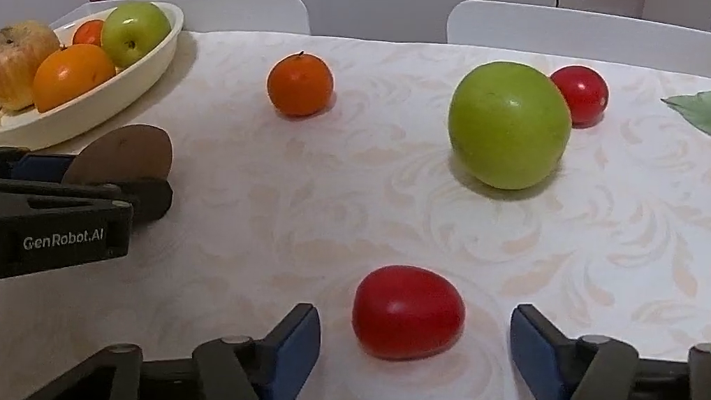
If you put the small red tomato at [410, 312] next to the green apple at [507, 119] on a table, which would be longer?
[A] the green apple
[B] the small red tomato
[A] the green apple

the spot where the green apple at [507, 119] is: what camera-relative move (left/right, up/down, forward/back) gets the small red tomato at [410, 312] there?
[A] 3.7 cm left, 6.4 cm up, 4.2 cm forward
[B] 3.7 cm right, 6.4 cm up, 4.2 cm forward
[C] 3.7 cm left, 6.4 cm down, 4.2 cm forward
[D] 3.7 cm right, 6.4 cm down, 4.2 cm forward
[B] 3.7 cm right, 6.4 cm up, 4.2 cm forward

